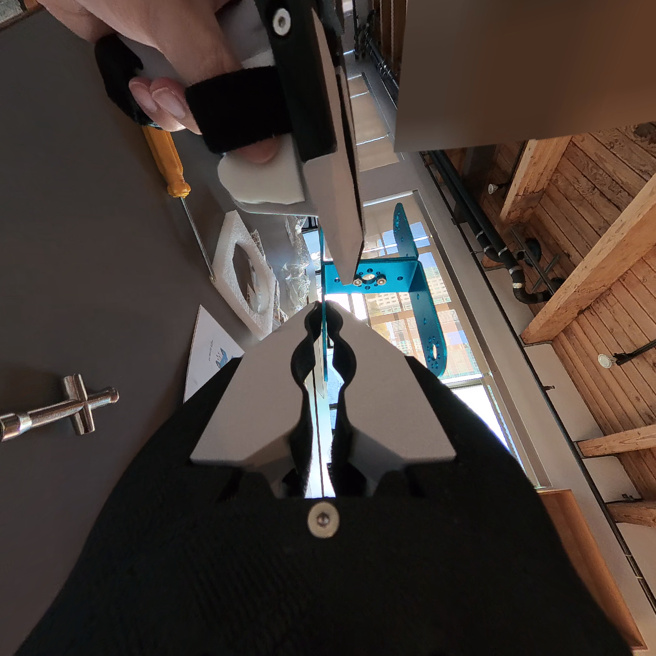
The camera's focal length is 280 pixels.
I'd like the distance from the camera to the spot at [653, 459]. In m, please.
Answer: The camera is 2.31 m from the spot at [653, 459].
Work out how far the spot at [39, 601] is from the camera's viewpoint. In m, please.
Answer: Roughly 0.10 m from the viewpoint.
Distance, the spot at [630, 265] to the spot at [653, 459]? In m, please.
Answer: approx 1.63 m
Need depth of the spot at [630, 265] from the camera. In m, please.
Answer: 2.16 m or so.
